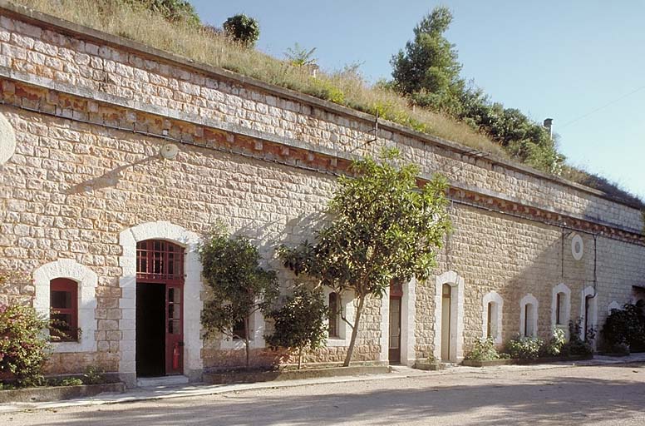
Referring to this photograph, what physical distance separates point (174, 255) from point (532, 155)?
61.1ft

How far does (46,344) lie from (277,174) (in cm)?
567

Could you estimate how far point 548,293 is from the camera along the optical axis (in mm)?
21516

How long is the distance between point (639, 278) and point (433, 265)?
1642 centimetres

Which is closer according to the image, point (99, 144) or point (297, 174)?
point (99, 144)

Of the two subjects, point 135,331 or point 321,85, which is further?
point 321,85

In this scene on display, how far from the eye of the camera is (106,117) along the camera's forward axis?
10906 millimetres

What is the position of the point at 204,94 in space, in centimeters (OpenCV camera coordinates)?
(-220, -221, 1227)

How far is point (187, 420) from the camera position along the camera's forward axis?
26.8 feet

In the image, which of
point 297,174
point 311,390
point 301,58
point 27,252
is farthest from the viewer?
point 301,58

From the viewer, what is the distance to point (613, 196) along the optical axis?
83.1 ft

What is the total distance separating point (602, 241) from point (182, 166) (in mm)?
18028

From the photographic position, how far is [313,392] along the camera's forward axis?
445 inches

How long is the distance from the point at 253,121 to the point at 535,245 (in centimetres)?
1188

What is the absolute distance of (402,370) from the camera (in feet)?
51.4

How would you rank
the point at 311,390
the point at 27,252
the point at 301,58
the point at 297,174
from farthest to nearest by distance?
the point at 301,58, the point at 297,174, the point at 311,390, the point at 27,252

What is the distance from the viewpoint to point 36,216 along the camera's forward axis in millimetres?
9930

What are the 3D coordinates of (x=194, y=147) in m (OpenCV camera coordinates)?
(-2.36, -1.21, 12.13)

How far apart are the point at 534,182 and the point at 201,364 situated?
13.4 m

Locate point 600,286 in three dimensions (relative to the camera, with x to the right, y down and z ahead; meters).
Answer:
(10.16, 2.69, 24.00)

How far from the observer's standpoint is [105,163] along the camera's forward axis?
10836 millimetres

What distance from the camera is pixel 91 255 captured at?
1053cm
